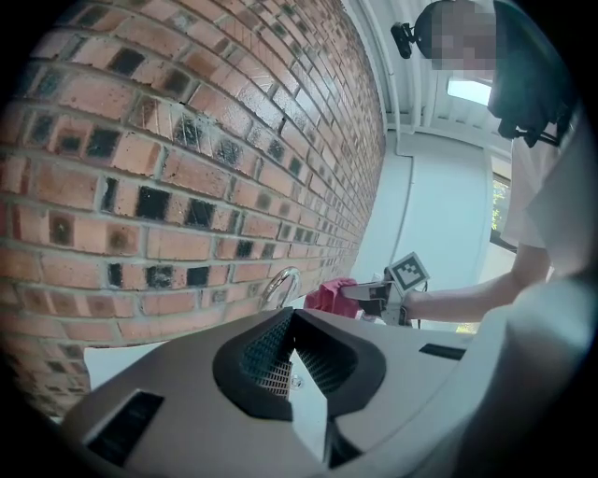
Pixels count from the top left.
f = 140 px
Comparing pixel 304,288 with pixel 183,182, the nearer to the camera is pixel 183,182.
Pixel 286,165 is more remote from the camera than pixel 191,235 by 0.120 m.
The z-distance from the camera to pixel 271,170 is 0.302 m.
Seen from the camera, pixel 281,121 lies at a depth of 0.272 m.
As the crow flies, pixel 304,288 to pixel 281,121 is 0.650 m.
